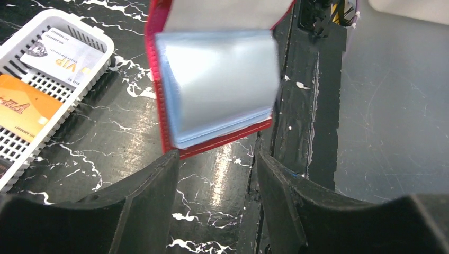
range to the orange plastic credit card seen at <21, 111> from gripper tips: 10.9 in
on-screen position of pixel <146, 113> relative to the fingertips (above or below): above
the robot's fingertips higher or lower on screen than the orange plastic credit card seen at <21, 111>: lower
